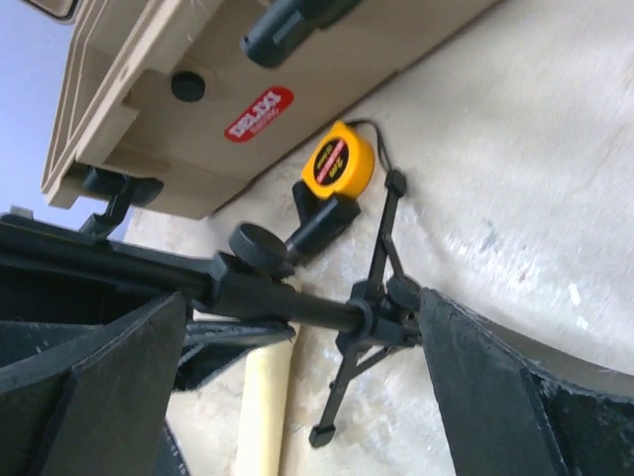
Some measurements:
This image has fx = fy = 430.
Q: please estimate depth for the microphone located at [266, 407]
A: 32.1 centimeters
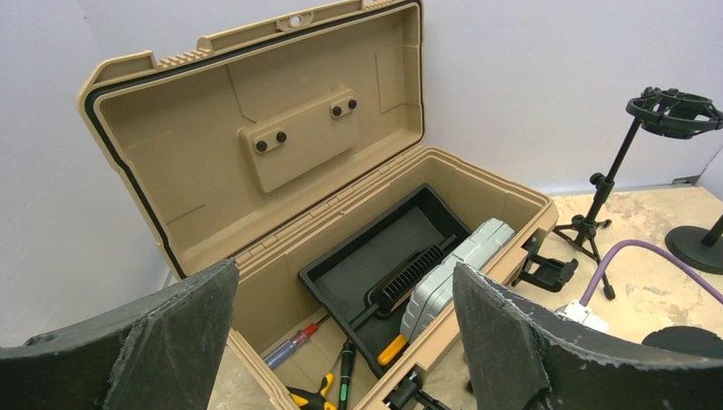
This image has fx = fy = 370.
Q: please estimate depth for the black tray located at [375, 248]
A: 59.6 centimeters
